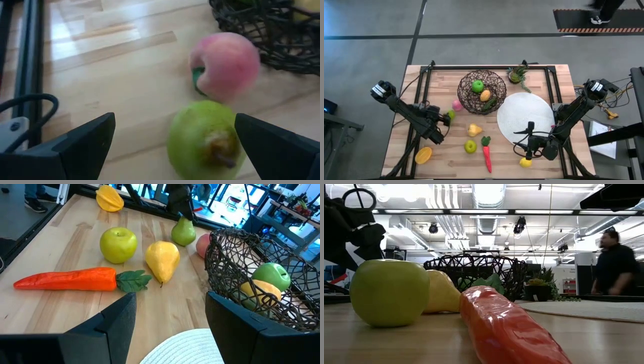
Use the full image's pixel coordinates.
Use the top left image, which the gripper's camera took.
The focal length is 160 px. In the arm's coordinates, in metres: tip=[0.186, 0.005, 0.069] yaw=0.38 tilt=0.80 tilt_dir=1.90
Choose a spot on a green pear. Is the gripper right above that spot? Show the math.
Green pear: at (205, 140)
Where the gripper would land: (171, 131)
Offset right in the picture ≈ 0.024 m
Offset up in the picture ≈ -0.011 m
Picture right, in the arm's axes = (cos(yaw), sin(yaw)) = (cos(0.38), sin(0.38)) = (0.929, 0.371)
Picture up, in the arm's axes = (-sin(yaw), cos(yaw)) = (-0.371, 0.929)
Move = offset right * picture right + offset up * picture up = 0.024 * (0.929, 0.371) + (-0.011) * (-0.371, 0.929) = (0.026, -0.001) m
Goal = tip + move = (0.186, 0.005) + (0.026, -0.001) = (0.212, 0.004) m
Distance to move = sqrt(0.026^2 + (-0.001)^2) = 0.026 m
Lined up (within 0.02 m)? 0.026 >= 0.02, so no
